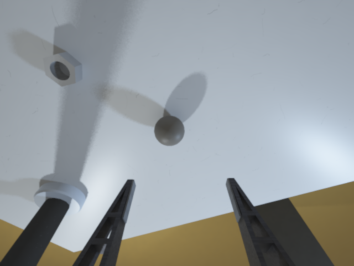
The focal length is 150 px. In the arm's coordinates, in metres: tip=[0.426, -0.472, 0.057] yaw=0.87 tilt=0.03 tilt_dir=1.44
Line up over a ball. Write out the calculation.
Ball: pixel (169, 131)
Going straight down, the gripper lands at: (177, 126)
Offset right in the picture ~ -0.010 m
Offset up in the picture ~ -0.002 m
Picture right, in the arm's axes = (cos(yaw), sin(yaw)) = (cos(0.87), sin(0.87)) = (0.645, 0.764)
Picture up, in the arm's axes = (-sin(yaw), cos(yaw)) = (-0.764, 0.645)
Move = offset right * picture right + offset up * picture up = -0.010 * (0.645, 0.764) + (-0.002) * (-0.764, 0.645) = (-0.005, -0.009) m
Target = tip + move = (0.426, -0.472) + (-0.005, -0.009) = (0.421, -0.481) m
Distance to move = sqrt((-0.005)**2 + (-0.009)**2) = 0.010 m
Lined up to begin with (within 0.02 m)? 0.010 < 0.02, so yes
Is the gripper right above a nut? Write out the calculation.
Nut: pixel (57, 72)
Going straight down, the gripper lands at: (177, 126)
Offset right in the picture ~ -0.141 m
Offset up in the picture ~ 0.065 m
Picture right, in the arm's axes = (cos(yaw), sin(yaw)) = (cos(0.87), sin(0.87)) = (0.645, 0.764)
Picture up, in the arm's axes = (-sin(yaw), cos(yaw)) = (-0.764, 0.645)
Move = offset right * picture right + offset up * picture up = -0.141 * (0.645, 0.764) + 0.065 * (-0.764, 0.645) = (-0.141, -0.066) m
Target = tip + move = (0.426, -0.472) + (-0.141, -0.066) = (0.285, -0.538) m
Distance to move = sqrt((-0.141)**2 + (-0.066)**2) = 0.156 m
Lined up (within 0.02 m)? 0.156 >= 0.02, so no
